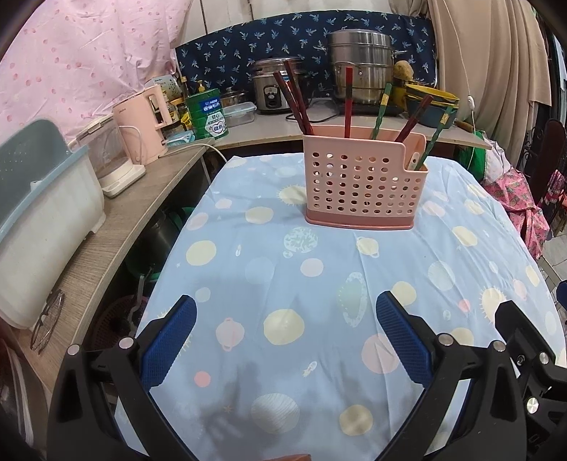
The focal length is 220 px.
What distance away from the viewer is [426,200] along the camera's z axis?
0.369m

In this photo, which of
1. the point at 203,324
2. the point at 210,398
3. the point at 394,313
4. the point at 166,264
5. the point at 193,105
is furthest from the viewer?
the point at 193,105

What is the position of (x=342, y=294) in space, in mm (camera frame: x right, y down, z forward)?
(73, 79, 260)

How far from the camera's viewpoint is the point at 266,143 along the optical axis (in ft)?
2.207

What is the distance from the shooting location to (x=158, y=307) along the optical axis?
0.271 meters

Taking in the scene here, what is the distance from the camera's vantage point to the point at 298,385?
186 mm

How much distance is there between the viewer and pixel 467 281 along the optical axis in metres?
0.229

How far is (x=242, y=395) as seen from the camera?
181mm

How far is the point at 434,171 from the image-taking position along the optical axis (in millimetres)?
451

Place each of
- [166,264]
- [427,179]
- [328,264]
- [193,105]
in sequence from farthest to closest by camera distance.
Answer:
1. [193,105]
2. [427,179]
3. [166,264]
4. [328,264]

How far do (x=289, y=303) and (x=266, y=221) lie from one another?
15.6cm

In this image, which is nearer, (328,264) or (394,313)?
(394,313)

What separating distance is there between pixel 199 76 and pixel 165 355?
1.396 meters

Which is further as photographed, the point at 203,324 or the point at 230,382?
the point at 203,324

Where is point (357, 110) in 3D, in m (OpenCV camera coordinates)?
(0.288, -0.469, 0.746)

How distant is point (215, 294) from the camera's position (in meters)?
0.279

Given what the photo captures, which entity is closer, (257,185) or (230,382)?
(230,382)

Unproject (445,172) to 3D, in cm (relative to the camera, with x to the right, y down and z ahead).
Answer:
(41.5, -14.7, 44.2)

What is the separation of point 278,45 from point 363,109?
23.56 inches

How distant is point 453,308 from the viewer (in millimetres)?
210

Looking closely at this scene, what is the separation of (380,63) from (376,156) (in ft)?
2.233

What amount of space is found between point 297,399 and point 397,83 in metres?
1.153

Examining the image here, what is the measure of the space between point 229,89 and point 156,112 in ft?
1.791
